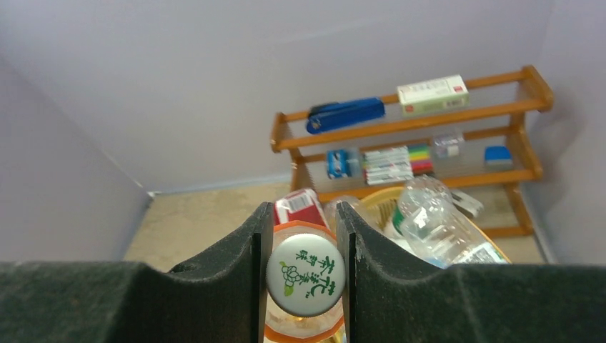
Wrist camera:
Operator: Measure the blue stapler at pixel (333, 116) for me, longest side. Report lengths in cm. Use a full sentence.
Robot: At full length, the blue stapler at pixel (333, 116) measures close to 14.6 centimetres.
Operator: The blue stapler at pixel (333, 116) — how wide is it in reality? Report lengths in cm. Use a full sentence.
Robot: To grasp the blue stapler at pixel (333, 116), the gripper must open about 4.7 centimetres.
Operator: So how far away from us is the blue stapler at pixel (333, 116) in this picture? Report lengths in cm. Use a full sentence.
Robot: The distance from the camera to the blue stapler at pixel (333, 116) is 59.5 centimetres.
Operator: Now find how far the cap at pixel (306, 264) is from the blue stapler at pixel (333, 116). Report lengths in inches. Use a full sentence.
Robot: The 3D distance between the blue stapler at pixel (333, 116) and the cap at pixel (306, 264) comes to 20.2 inches.
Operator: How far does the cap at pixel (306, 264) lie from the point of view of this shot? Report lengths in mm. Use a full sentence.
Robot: In this image, the depth of the cap at pixel (306, 264) is roughly 106 millimetres.
